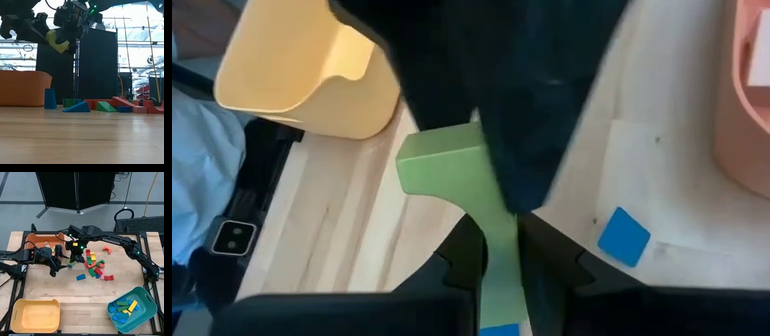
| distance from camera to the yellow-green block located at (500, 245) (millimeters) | 93 |
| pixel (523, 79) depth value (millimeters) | 68 |
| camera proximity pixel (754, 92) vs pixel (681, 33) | pixel (754, 92) |
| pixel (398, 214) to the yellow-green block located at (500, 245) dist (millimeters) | 275 |
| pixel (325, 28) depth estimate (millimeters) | 465 |
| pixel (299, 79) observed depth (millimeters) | 437 |
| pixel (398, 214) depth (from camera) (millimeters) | 351 |
